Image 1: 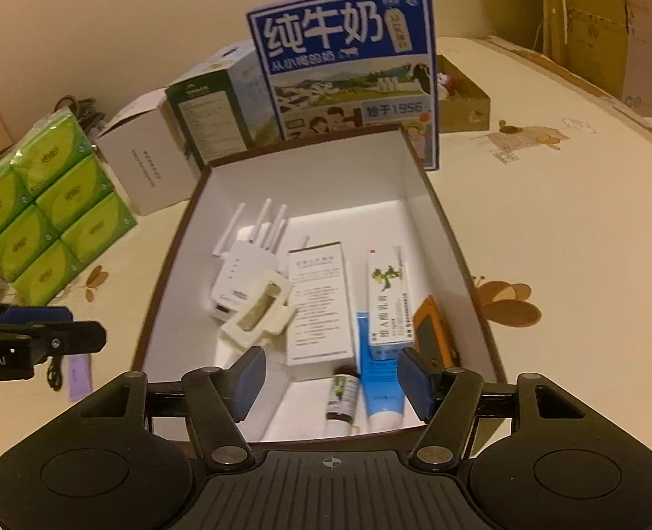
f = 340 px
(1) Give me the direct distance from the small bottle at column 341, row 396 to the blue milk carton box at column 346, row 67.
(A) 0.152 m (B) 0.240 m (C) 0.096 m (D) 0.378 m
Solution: (D)
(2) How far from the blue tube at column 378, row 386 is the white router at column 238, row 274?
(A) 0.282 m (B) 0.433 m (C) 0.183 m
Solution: (C)
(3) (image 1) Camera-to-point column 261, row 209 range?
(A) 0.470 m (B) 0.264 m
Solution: (A)
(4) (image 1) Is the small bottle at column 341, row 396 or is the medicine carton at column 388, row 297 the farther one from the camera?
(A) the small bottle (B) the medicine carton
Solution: (B)
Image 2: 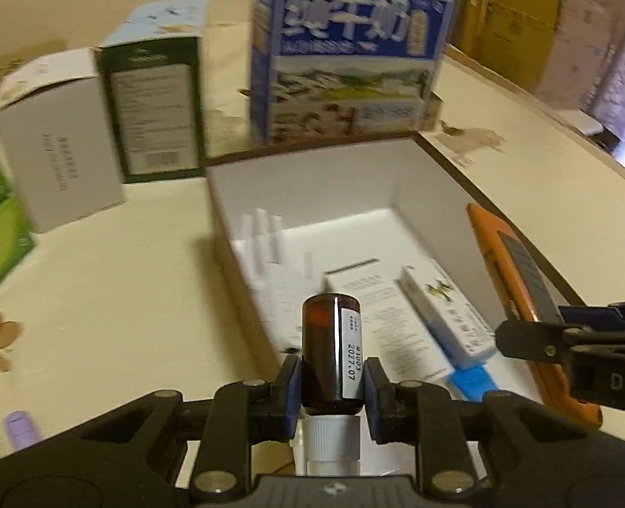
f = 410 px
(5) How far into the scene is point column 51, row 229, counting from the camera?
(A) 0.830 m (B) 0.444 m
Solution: (B)
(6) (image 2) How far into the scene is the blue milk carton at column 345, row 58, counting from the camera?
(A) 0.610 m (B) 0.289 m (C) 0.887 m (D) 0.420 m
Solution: (D)
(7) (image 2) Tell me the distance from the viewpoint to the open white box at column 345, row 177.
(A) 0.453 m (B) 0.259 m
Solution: (A)
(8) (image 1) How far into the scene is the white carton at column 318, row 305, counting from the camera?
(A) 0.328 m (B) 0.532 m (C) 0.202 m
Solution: (A)
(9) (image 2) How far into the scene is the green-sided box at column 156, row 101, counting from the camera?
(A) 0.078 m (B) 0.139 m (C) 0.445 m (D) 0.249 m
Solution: (C)
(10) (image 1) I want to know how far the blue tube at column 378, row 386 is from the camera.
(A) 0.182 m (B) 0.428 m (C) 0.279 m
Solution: (C)
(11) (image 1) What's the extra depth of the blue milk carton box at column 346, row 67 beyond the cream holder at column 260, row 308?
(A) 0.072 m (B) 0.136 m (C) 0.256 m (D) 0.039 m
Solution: (A)
